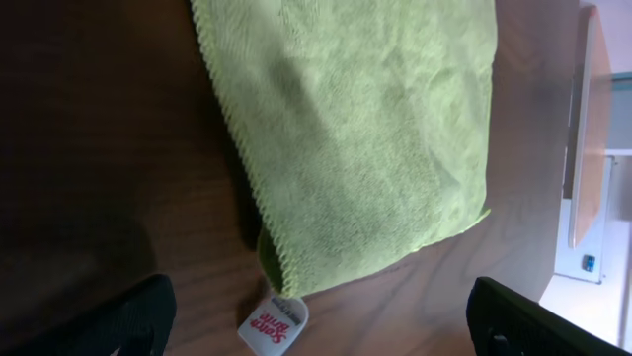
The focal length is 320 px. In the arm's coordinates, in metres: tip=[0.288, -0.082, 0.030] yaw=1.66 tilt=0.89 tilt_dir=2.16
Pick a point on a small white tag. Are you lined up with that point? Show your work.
Small white tag: pixel (271, 329)
Going straight down, the gripper lands at: (230, 257)
Offset right in the picture ≈ 0.011 m
Offset up in the picture ≈ -0.028 m
Picture right, in the arm's axes = (cos(yaw), sin(yaw)) = (cos(1.66), sin(1.66)) = (-0.089, 0.996)
Picture up, in the arm's axes = (-sin(yaw), cos(yaw)) = (-0.996, -0.089)
Move = offset right × picture right + offset up × picture up = 0.011 × (-0.089, 0.996) + (-0.028) × (-0.996, -0.089) = (0.027, 0.013) m
Goal = tip + move = (0.288, -0.082) + (0.027, 0.013) = (0.315, -0.069) m
Distance to move = √(0.027² + 0.013²) = 0.030 m
Lined up (within 0.02 m)? 0.030 ≥ 0.02, so no
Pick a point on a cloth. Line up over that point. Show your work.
Cloth: pixel (352, 78)
Going straight down, the gripper lands at: (230, 257)
Offset right in the picture ≈ 0.065 m
Offset up in the picture ≈ 0.079 m
Picture right, in the arm's axes = (cos(yaw), sin(yaw)) = (cos(1.66), sin(1.66)) = (-0.089, 0.996)
Picture up, in the arm's axes = (-sin(yaw), cos(yaw)) = (-0.996, -0.089)
Move = offset right × picture right + offset up × picture up = 0.065 × (-0.089, 0.996) + 0.079 × (-0.996, -0.089) = (-0.084, 0.058) m
Goal = tip + move = (0.288, -0.082) + (-0.084, 0.058) = (0.204, -0.024) m
Distance to move = √((-0.084)² + 0.058²) = 0.102 m
Lined up already (within 0.02 m)? 0.102 ≥ 0.02, so no
